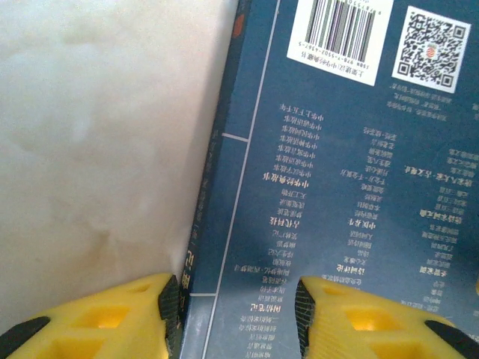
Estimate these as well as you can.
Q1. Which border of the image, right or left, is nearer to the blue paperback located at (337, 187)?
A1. Right

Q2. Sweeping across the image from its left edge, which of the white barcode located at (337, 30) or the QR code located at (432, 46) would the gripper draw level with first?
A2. The white barcode

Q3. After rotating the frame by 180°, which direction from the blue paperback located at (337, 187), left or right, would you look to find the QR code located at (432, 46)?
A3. Left

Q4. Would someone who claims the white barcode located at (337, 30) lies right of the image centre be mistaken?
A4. No

